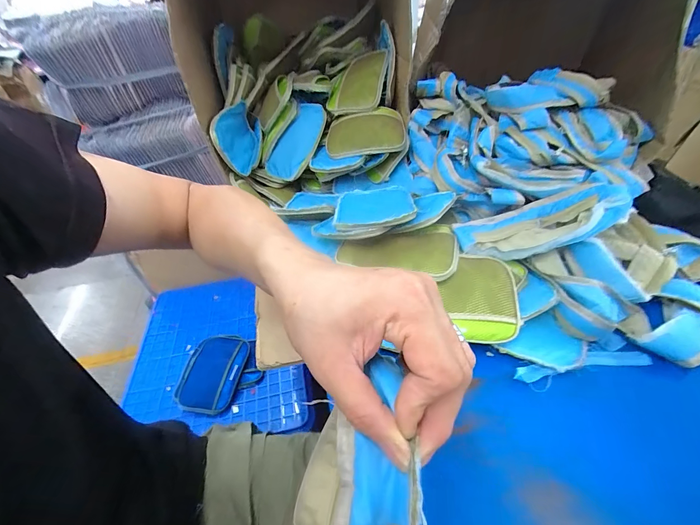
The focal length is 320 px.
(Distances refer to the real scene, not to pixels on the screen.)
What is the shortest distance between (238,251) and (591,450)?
0.47 m

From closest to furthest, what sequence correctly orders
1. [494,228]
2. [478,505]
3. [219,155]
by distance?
1. [478,505]
2. [494,228]
3. [219,155]

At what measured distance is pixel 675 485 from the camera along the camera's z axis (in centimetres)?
37.5

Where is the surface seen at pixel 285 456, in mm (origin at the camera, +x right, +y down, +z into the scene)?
(-84, 250, 415)

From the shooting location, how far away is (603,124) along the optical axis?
639mm

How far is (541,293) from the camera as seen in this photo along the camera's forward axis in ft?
1.56

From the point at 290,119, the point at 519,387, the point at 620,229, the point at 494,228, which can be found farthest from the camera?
the point at 290,119

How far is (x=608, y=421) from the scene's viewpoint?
41.6cm

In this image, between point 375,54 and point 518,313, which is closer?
point 518,313

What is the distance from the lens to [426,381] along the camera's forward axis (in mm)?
154

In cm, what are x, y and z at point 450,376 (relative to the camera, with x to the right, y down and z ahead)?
(4.6, 5.3, 15.0)

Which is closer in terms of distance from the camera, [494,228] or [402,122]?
[494,228]

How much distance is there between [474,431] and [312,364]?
308 mm

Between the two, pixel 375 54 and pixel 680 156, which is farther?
pixel 680 156

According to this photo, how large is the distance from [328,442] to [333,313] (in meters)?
0.23

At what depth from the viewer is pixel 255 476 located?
40.2 cm

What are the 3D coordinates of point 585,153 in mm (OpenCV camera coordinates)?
(444, -204, 609)

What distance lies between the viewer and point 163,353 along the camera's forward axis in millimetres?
907

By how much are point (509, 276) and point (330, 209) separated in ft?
1.08

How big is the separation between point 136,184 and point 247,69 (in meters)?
0.63

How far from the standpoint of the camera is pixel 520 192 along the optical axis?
562 millimetres

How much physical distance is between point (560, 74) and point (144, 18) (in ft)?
3.76

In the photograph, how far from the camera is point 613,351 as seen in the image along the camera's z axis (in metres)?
0.47
